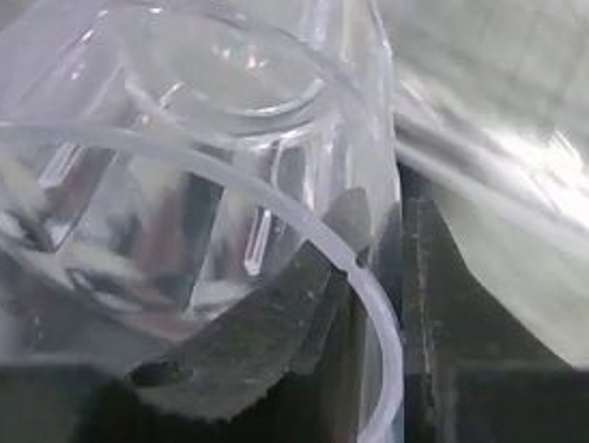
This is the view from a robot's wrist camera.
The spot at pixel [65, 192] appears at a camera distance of 0.125 metres.
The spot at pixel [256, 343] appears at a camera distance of 0.087 metres.
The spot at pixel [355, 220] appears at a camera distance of 0.131 metres.
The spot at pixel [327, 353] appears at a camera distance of 0.085 metres.
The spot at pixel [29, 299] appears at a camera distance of 0.126 metres.
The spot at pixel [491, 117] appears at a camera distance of 0.484 metres.
